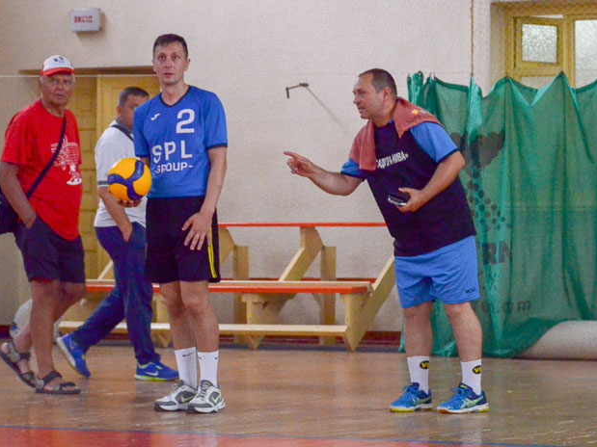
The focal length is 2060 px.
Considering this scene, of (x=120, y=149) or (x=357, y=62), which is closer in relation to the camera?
(x=120, y=149)

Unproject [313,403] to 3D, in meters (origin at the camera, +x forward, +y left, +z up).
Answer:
(10.98, -0.08, -0.96)

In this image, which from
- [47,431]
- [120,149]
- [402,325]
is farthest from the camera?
[402,325]

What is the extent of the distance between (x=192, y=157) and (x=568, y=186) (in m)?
6.67

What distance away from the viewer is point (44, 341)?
459 inches

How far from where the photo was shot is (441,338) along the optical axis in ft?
54.1

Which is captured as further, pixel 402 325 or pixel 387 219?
pixel 402 325

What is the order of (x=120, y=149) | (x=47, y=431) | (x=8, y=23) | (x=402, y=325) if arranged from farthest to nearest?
(x=8, y=23), (x=402, y=325), (x=120, y=149), (x=47, y=431)

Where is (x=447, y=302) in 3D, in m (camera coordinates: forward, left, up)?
(10.26, -0.74, -0.40)

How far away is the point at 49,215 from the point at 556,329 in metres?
5.54

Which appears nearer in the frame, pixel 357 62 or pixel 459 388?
pixel 459 388

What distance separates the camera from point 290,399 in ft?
37.1

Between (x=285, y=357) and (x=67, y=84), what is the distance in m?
5.30

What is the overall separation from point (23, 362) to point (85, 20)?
30.9 ft

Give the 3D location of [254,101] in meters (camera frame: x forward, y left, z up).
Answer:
(20.50, 0.44, 1.21)

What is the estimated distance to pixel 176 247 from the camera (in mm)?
10013

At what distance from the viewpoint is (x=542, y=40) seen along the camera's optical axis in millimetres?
19043

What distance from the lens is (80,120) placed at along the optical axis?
71.2 ft

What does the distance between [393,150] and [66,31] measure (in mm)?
11578

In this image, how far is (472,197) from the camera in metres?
16.4

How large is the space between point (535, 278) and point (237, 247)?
15.4ft

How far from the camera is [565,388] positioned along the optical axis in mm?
12250

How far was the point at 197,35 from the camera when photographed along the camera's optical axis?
20855 millimetres
